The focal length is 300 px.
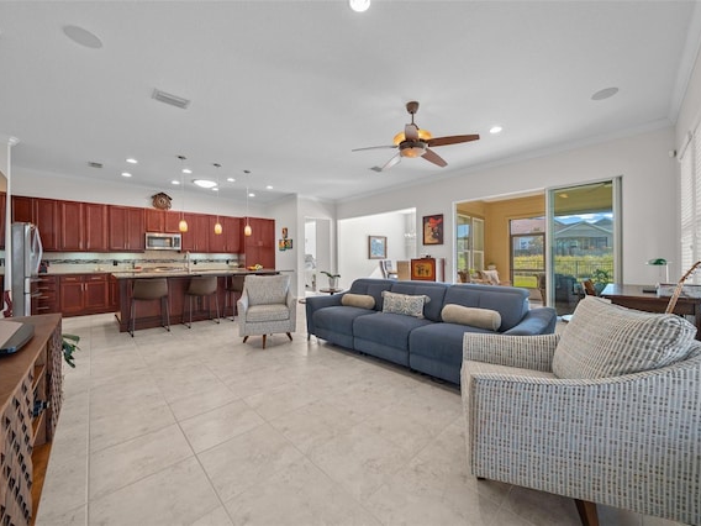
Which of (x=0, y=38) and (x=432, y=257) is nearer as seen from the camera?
(x=0, y=38)

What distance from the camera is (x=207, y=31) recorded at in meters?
2.23

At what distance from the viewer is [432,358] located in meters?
2.61

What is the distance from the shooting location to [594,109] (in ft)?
11.2

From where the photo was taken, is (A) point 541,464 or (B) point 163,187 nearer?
(A) point 541,464

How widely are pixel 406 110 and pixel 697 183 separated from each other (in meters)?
2.77

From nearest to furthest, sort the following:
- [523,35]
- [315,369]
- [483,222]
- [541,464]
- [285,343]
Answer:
[541,464], [523,35], [315,369], [285,343], [483,222]

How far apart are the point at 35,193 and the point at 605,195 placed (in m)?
9.51

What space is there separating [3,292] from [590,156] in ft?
20.0

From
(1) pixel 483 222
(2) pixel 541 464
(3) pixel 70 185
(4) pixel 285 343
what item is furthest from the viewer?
(1) pixel 483 222

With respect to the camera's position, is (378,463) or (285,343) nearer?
(378,463)

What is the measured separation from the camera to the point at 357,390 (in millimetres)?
2531

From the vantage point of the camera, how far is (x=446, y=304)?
3208mm

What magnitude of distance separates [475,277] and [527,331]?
5354mm

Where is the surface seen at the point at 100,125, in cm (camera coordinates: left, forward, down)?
(309, 377, -170)

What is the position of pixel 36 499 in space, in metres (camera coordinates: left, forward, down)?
(1.35, 1.31, 1.02)

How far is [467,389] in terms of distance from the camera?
143 centimetres

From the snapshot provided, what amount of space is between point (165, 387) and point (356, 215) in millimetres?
6160

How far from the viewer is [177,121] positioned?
12.0 ft

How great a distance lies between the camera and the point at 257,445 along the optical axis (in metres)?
1.81

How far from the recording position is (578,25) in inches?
85.7

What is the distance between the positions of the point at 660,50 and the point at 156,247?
8302mm

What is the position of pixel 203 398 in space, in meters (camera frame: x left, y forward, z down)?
(1.17, 2.42, 1.08)
